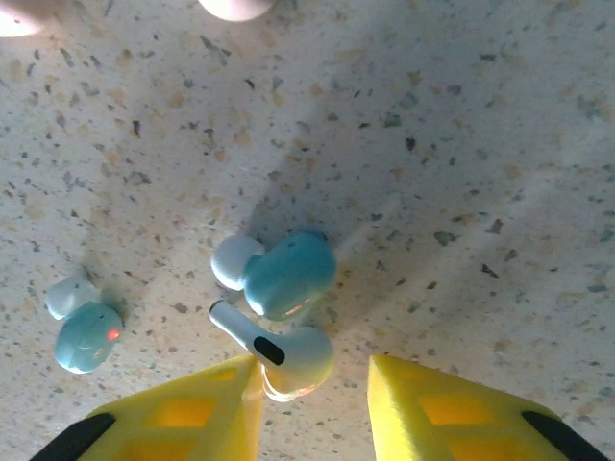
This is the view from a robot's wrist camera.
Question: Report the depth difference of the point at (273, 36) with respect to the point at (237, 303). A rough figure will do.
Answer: -3 cm

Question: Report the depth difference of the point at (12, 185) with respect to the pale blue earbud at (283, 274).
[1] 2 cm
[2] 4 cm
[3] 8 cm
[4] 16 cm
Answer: [1] 2 cm

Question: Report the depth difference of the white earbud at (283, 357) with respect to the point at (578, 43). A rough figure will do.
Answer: 2 cm

